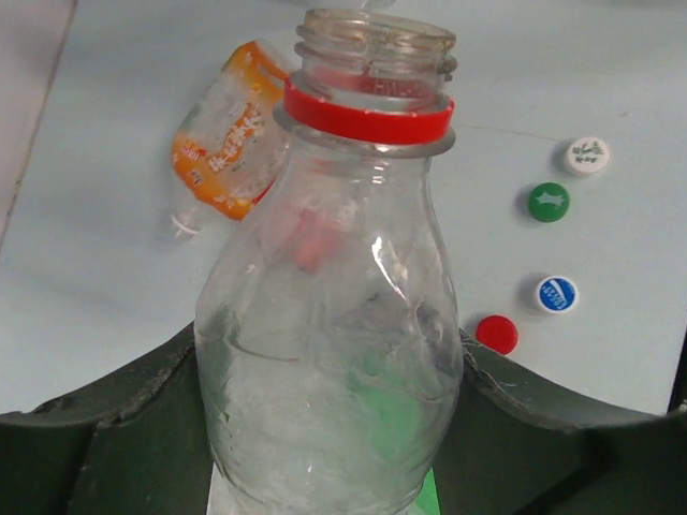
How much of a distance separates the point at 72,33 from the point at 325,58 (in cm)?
65.1

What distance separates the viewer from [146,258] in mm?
486

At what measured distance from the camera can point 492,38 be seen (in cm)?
40.2

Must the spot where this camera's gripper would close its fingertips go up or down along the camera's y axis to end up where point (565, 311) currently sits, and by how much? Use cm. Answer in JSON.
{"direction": "down", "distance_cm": 2.2}

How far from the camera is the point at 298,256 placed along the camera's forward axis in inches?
3.52

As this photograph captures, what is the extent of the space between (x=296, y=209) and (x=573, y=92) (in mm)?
366

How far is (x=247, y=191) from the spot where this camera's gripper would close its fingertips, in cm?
27.4

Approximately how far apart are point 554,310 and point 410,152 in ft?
0.99

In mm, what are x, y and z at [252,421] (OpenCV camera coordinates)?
(-19, 33, 94)

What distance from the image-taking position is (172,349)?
4.11 inches

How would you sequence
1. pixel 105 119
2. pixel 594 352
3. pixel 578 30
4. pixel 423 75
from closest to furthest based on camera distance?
pixel 423 75, pixel 594 352, pixel 578 30, pixel 105 119

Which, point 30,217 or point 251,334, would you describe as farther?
point 30,217

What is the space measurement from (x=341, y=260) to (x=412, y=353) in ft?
0.08

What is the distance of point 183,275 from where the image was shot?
46.7cm

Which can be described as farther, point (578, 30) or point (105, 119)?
point (105, 119)

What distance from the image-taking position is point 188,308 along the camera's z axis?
0.46 meters

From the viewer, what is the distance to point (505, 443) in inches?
2.98

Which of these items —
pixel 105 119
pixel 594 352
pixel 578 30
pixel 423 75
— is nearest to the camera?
pixel 423 75

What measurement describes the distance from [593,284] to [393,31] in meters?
0.33

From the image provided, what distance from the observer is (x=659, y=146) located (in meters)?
0.35

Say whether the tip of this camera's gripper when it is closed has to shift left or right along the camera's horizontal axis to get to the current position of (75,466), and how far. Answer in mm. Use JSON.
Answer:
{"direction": "left", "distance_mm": 28}

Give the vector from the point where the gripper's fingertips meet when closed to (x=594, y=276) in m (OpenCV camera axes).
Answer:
(0.195, -0.004, 0.201)

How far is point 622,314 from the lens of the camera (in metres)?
0.34

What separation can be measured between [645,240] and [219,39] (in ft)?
1.48

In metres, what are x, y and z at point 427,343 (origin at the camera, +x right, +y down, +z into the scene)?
(0.017, 0.017, 0.093)

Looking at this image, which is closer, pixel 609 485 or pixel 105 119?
pixel 609 485

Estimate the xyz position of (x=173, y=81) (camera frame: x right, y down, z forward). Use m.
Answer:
(-0.190, -0.197, 0.509)
